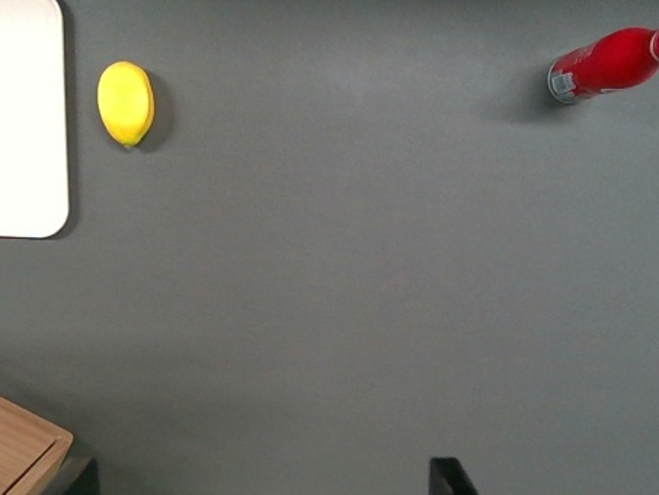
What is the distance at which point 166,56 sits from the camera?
2.008 ft

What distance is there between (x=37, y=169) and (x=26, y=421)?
0.967ft

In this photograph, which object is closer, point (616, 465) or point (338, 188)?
point (338, 188)

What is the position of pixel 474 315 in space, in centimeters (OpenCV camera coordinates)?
(17.1, 8.1, 67.3)

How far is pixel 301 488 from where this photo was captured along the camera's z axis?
2.248 ft

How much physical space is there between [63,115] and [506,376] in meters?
0.597

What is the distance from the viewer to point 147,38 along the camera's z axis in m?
0.608

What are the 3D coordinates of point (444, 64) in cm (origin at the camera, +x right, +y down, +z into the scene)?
(12.5, -20.0, 63.5)

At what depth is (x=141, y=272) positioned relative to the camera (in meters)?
0.638

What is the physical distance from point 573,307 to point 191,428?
18.99 inches

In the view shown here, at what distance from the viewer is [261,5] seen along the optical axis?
2.012ft

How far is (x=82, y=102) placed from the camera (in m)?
0.611

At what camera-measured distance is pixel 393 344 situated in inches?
26.38

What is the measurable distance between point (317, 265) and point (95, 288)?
0.857 feet

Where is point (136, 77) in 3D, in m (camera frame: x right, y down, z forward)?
(-0.201, -0.175, 0.576)

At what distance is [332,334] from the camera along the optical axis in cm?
66.3

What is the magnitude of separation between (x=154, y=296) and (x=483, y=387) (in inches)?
16.12

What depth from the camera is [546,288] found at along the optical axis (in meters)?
0.674

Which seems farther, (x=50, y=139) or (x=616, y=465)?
(x=616, y=465)

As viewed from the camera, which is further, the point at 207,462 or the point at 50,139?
the point at 207,462

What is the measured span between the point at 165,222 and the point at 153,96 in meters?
0.139
